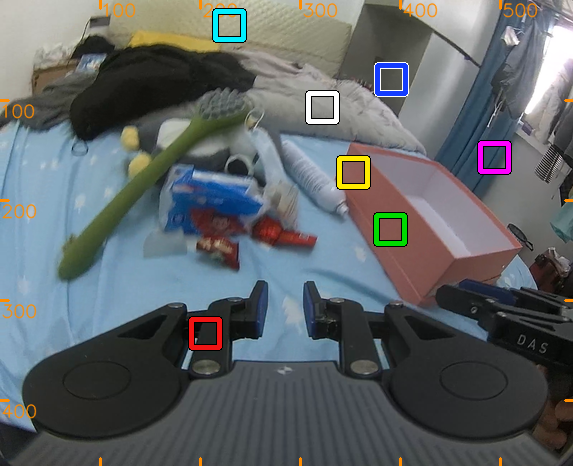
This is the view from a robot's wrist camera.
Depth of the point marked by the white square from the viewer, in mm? Roughly 788 millimeters
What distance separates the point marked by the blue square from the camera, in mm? Roughly 1928 millimeters
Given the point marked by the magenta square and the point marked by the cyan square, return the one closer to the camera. The point marked by the cyan square
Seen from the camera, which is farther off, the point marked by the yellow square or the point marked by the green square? The point marked by the yellow square
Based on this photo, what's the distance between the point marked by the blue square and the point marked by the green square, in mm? Roughly 2079 millimeters
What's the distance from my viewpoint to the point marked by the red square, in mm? Roughly 76 millimeters
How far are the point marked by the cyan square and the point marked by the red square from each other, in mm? Roughly 2087 millimeters
